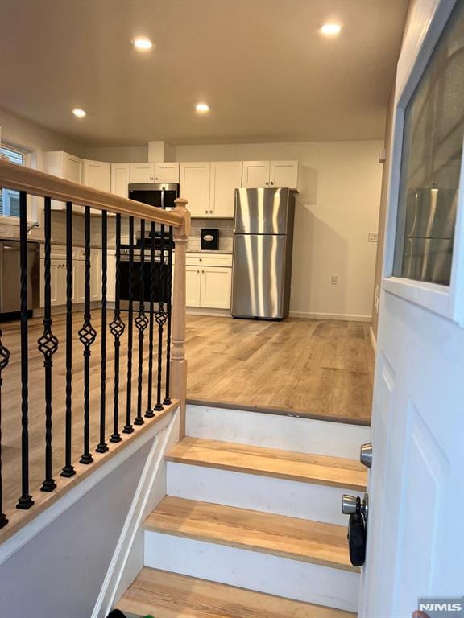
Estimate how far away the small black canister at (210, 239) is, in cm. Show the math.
Endpoints: (209, 228), (209, 251)
Physical span ~ 30.4 cm
Span in pixels = 251 - 228 = 23 px
Focal length ~ 430 px
Distance = focal length * physical span / span in pixels = 430 * 30.4 / 23 = 568.3 cm
